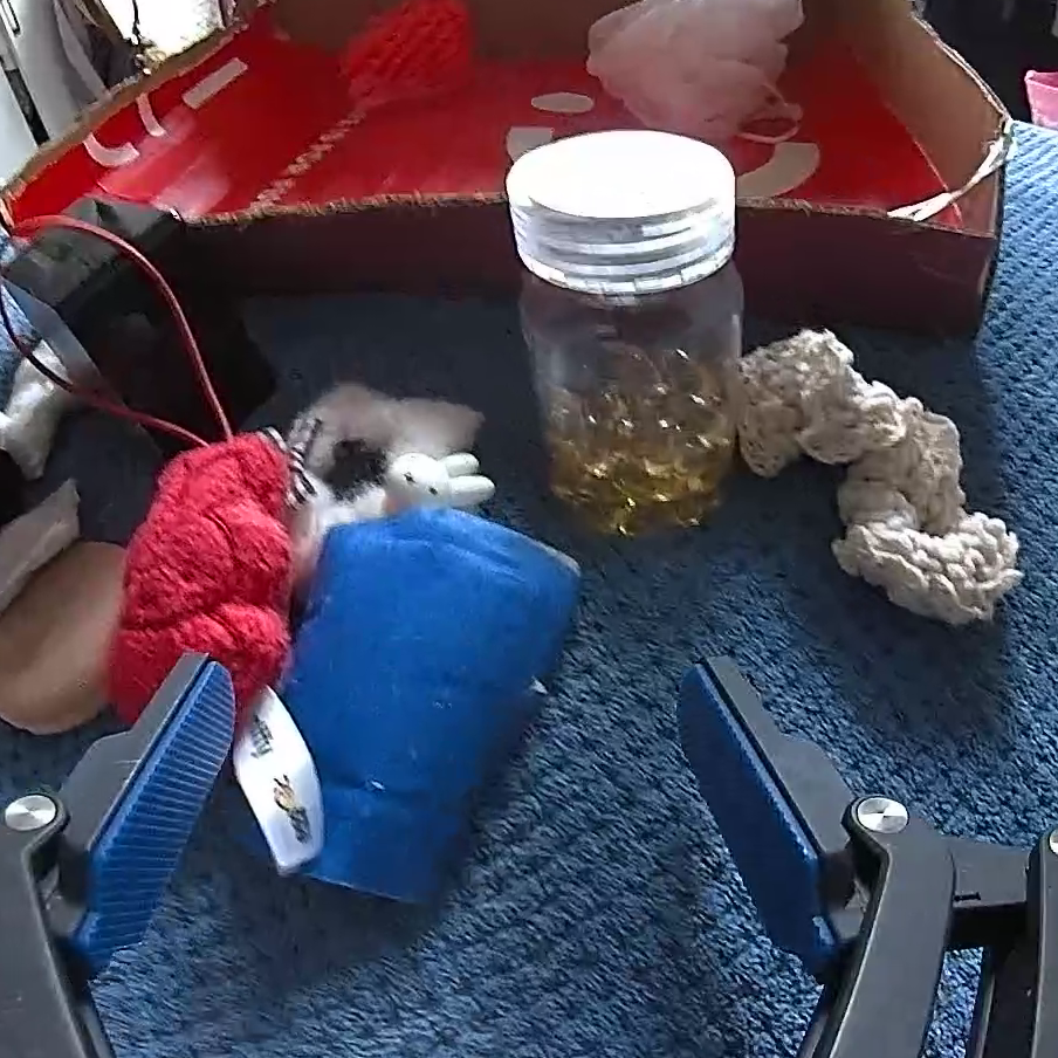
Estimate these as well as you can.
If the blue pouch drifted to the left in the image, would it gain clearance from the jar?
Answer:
yes
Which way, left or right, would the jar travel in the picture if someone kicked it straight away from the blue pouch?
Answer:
right
